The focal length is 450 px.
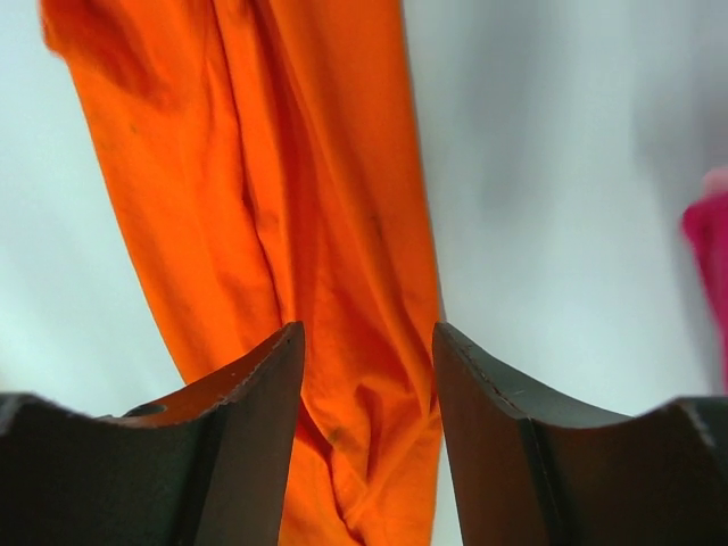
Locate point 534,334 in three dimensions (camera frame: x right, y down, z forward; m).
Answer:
(0.079, 0.027, 0.210)

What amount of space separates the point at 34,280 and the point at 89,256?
3.87 inches

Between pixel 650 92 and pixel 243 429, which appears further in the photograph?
pixel 650 92

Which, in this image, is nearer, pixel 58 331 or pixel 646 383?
pixel 646 383

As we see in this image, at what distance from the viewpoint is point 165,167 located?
9.72 inches

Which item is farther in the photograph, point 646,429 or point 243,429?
point 243,429

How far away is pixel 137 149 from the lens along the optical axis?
0.251m

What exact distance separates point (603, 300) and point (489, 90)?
0.103 meters

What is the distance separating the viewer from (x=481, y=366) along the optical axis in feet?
0.328

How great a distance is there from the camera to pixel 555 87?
0.164m

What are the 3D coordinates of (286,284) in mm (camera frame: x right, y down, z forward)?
(-45, 3, 232)

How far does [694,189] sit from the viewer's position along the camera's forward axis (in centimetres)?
16.0

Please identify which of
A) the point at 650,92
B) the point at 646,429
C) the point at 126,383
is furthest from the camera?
the point at 126,383

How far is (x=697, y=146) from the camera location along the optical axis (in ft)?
0.504

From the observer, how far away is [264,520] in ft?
0.319

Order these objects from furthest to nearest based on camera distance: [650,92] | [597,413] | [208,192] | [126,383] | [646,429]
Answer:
1. [126,383]
2. [208,192]
3. [650,92]
4. [597,413]
5. [646,429]

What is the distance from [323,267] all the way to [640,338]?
0.153 metres

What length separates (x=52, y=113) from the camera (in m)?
0.284

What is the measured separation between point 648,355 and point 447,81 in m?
0.149

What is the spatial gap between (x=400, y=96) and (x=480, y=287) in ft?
0.312

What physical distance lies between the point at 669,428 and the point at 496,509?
0.173 ft

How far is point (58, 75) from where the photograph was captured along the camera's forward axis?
0.268m

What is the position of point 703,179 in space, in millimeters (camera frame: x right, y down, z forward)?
(122, -37, 157)
